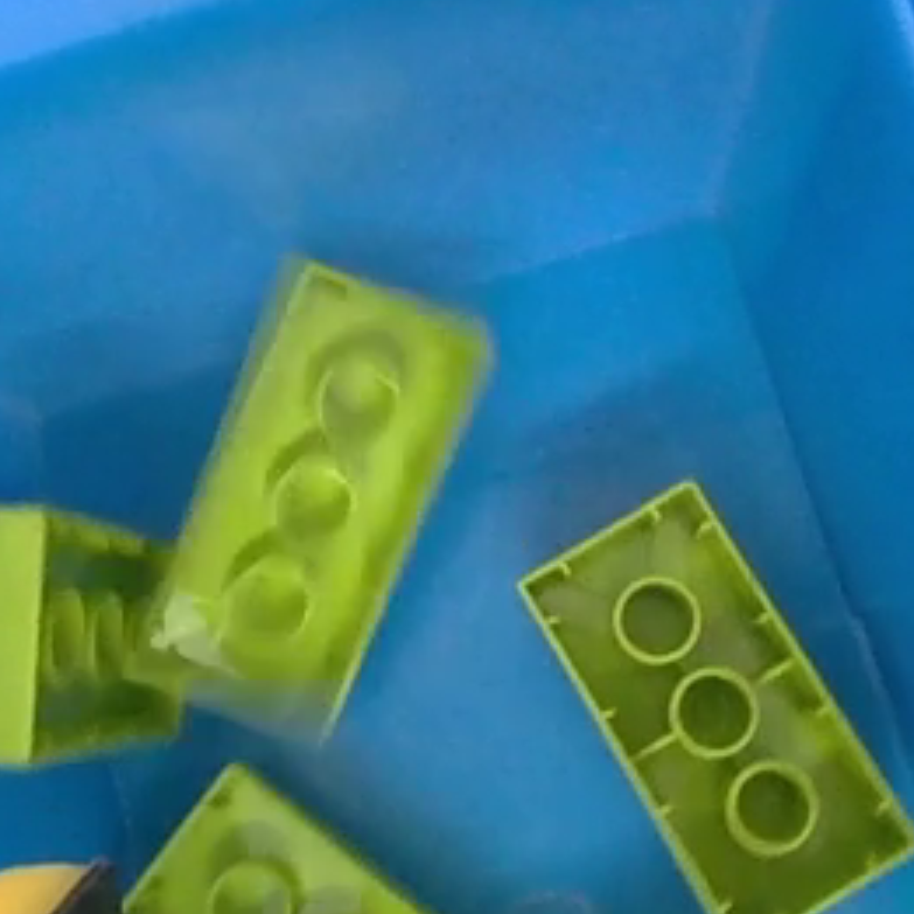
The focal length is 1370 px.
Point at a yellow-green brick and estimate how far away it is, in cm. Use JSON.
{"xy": [355, 400], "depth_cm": 20.0}
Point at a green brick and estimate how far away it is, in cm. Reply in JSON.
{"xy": [751, 768], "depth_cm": 19.9}
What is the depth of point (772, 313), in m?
0.221
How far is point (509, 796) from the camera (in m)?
0.224
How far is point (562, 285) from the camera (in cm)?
23.7
